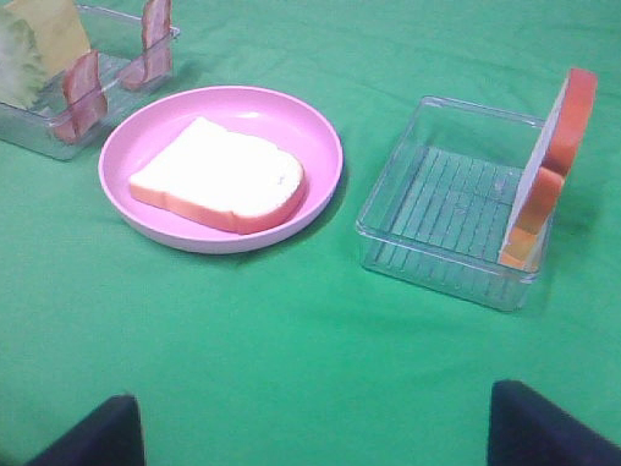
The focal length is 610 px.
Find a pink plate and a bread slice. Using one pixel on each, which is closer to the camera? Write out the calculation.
Pink plate: pixel (273, 115), depth ≈ 58.8 cm
Bread slice: pixel (221, 177), depth ≈ 50.3 cm
Compare the depths: 50.3 < 58.8
Closer: bread slice
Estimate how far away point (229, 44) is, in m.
0.701
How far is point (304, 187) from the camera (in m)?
0.521
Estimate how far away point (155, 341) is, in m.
0.430
